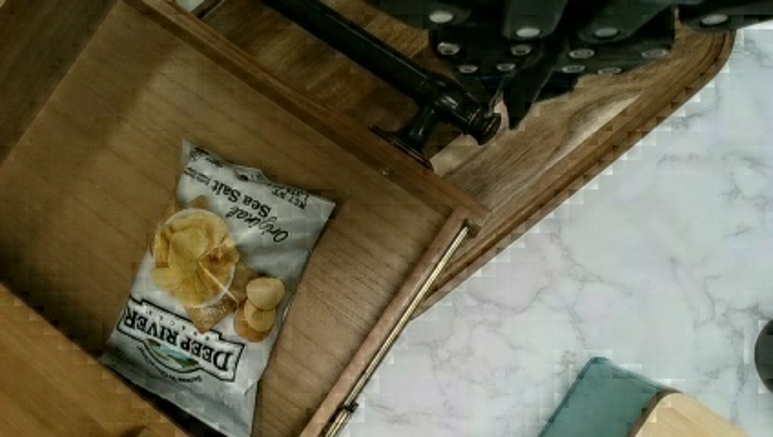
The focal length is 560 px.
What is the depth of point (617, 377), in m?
0.38
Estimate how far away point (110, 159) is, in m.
0.45
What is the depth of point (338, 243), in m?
0.42
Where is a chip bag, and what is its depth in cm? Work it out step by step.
Position in the image: (192, 339)
Opposite edges: (143, 263), (283, 317)
Apparent size = √((283 − 143)² + (317 − 263)²) = 150 px
Physical size ≈ 10.6 cm
Distance = focal length × physical size / apparent size = 560 × 10.6 / 150 = 39.6 cm
